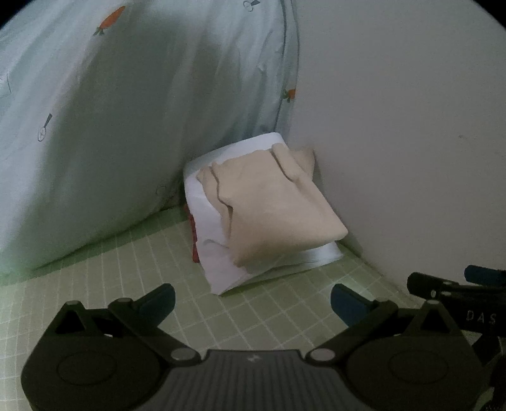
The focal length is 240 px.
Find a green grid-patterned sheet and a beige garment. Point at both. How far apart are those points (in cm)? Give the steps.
Green grid-patterned sheet: pixel (287, 311), depth ≈ 36.5 cm
Beige garment: pixel (273, 210), depth ≈ 42.4 cm
Offset across the image ≈ 16.9 cm
Depth offset = 42.4 - 36.5 = 5.9 cm
Distance = sqrt(offset across the image^2 + depth offset^2) = sqrt(16.9^2 + 5.9^2) = 17.9 cm
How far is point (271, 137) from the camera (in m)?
0.525
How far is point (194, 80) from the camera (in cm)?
39.5
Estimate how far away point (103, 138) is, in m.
0.347
